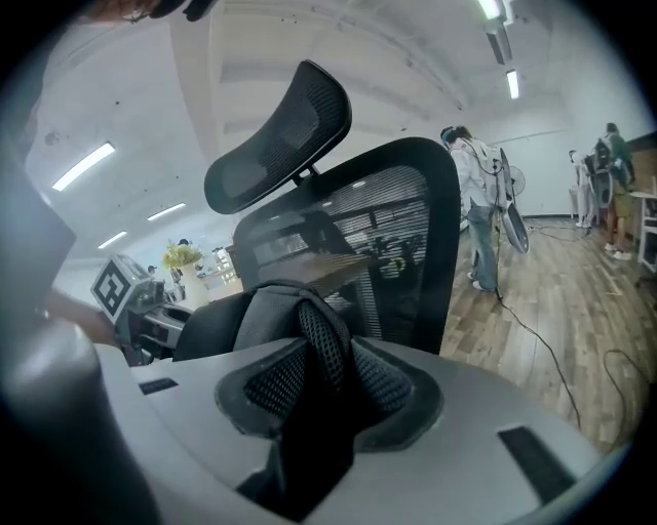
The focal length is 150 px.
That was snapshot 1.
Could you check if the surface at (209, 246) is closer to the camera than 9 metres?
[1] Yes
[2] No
1
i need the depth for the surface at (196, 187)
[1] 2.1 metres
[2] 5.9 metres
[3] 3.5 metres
3
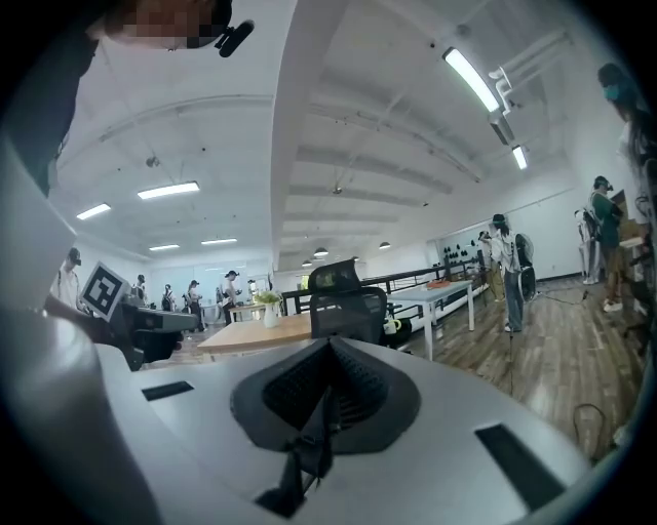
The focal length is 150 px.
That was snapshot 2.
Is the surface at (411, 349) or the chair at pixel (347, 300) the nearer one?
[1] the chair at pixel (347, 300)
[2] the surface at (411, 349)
1
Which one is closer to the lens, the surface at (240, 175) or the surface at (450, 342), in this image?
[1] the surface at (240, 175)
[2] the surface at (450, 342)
2
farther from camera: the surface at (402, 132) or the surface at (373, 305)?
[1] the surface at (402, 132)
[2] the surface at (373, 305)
1
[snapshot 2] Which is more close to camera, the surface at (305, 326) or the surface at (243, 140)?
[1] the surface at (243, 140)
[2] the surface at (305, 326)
2
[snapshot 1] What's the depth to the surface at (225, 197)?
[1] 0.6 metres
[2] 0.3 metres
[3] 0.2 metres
2
